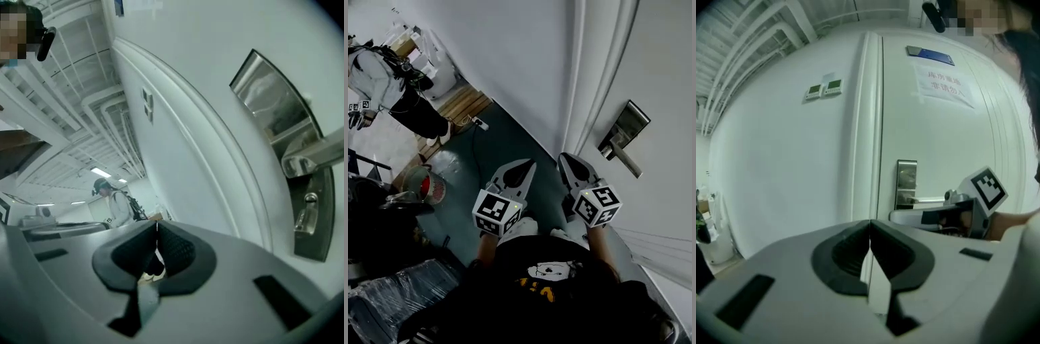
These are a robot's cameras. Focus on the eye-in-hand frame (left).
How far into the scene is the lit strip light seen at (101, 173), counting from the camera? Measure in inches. I'd say 101.9 in.
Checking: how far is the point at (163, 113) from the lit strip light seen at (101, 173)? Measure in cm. I'd say 302.8 cm.
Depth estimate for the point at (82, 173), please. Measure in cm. The point at (82, 173) sits about 207.3 cm away.
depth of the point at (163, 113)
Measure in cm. 38.2 cm.
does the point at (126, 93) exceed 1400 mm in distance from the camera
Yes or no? No.
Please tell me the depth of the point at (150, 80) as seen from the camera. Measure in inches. It's roughly 11.1 in from the lens.
